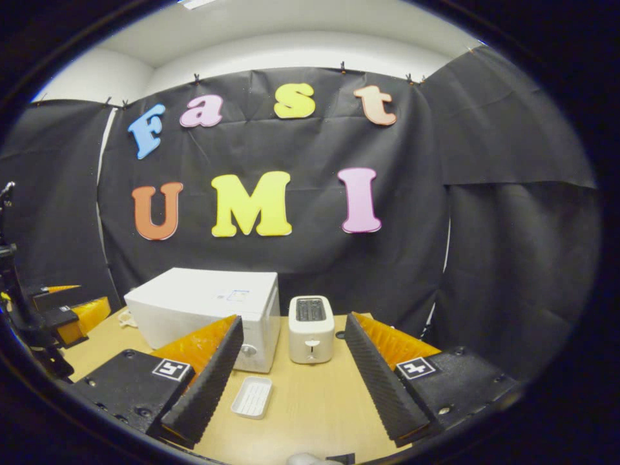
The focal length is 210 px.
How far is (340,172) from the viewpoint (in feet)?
2.705

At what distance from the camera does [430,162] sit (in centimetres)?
79.4

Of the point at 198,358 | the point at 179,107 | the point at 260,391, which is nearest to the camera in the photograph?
the point at 198,358

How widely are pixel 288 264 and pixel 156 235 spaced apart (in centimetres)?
66.7

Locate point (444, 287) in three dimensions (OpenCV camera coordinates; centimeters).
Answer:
(65.2, 28.4, 80.1)

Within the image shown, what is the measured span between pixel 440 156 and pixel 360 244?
2.080ft

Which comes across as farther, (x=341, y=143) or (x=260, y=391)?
(x=341, y=143)

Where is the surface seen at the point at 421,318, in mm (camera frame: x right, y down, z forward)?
(600, 499, 881)

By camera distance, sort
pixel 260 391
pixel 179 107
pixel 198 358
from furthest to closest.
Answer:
pixel 179 107, pixel 260 391, pixel 198 358

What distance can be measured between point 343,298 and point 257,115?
3.349ft

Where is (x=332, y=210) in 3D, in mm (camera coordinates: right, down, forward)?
(92, -100, 835)

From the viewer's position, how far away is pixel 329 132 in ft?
2.654

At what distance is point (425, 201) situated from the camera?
816 mm

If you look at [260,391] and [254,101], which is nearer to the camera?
[260,391]

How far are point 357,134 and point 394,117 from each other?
0.238 m

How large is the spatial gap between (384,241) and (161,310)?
2.773 ft

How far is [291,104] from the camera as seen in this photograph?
0.790 meters

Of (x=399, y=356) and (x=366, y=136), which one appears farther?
(x=366, y=136)

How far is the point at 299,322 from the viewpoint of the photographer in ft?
1.582

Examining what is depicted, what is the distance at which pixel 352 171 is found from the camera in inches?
32.39

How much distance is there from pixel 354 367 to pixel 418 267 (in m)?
0.587

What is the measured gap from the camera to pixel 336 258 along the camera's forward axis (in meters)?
0.841

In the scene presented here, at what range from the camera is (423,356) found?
0.251 ft
